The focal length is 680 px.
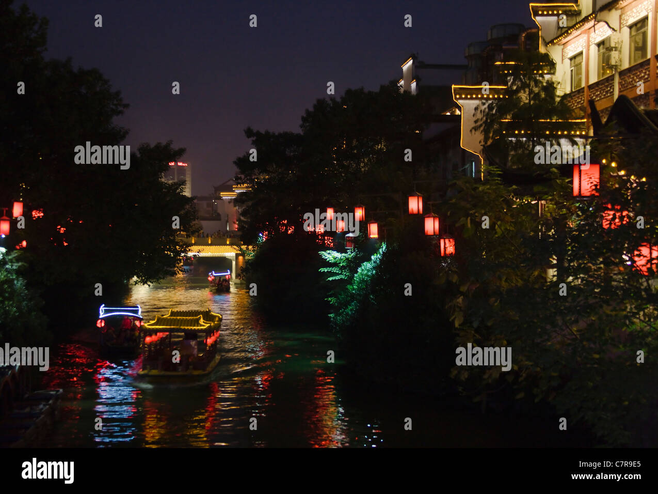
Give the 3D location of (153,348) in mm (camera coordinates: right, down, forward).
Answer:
(-7185, 4153, 28009)

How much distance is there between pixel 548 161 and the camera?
19.1 metres

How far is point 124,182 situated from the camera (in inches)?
1182

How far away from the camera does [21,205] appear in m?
23.7

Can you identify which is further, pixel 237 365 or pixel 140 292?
pixel 140 292

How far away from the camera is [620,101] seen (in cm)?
1490

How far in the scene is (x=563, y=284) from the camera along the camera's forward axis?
9.65 meters

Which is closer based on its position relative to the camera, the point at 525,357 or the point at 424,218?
the point at 525,357

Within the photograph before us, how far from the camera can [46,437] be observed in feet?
60.9

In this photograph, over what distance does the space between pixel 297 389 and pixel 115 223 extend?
37.5 ft

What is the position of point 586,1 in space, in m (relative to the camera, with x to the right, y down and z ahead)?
(8.75, -8.34, 23.24)

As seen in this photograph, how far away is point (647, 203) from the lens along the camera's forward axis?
8.93 meters

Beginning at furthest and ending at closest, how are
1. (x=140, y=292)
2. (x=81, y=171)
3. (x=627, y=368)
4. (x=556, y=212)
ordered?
1. (x=140, y=292)
2. (x=81, y=171)
3. (x=556, y=212)
4. (x=627, y=368)

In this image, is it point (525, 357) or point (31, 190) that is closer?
point (525, 357)

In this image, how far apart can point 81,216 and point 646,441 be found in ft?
82.2

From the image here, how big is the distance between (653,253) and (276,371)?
74.1 feet

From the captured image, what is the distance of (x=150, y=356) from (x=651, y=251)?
73.4 feet

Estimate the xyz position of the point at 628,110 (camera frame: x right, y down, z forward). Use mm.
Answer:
(6393, -2899, 14549)

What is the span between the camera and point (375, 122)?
47146mm

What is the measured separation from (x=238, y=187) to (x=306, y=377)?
137ft

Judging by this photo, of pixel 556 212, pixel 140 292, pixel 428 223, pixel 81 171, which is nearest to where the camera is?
pixel 556 212

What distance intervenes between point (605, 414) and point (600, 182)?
3315mm

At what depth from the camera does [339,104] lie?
49498 mm
